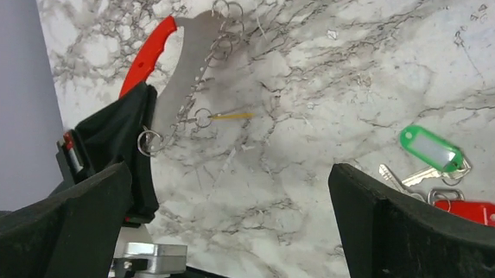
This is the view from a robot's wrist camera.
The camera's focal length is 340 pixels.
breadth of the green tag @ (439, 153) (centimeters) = 2
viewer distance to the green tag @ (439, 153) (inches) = 10
